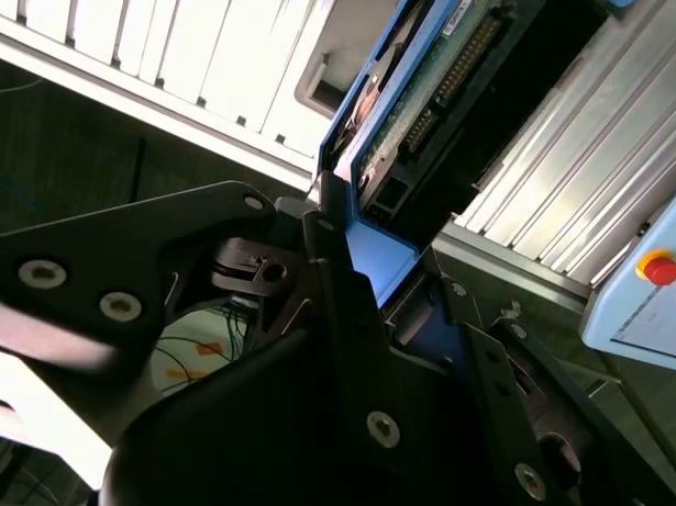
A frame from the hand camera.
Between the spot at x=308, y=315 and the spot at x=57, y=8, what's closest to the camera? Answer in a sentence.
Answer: The spot at x=308, y=315 is closest.
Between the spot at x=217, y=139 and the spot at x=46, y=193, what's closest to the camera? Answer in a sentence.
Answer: The spot at x=217, y=139 is closest.
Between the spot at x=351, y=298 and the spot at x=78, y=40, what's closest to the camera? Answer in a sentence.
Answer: The spot at x=351, y=298 is closest.
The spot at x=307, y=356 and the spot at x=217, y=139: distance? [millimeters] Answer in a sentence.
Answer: It's about 380 mm.
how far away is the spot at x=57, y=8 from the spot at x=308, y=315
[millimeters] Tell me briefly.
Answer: Around 418 mm.
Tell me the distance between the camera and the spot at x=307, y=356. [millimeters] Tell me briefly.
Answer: About 80 mm from the camera.
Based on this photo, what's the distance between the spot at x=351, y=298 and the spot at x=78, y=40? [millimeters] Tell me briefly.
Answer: ~414 mm
